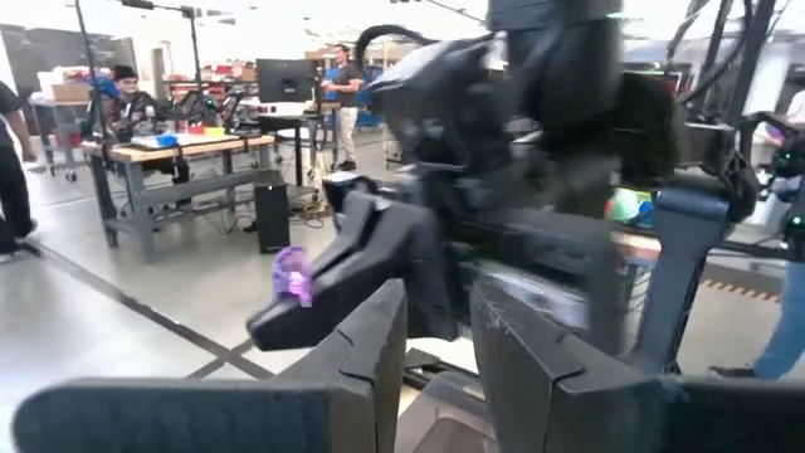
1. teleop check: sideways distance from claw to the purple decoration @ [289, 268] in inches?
2.3 to the left
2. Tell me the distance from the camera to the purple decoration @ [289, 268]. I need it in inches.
6.6
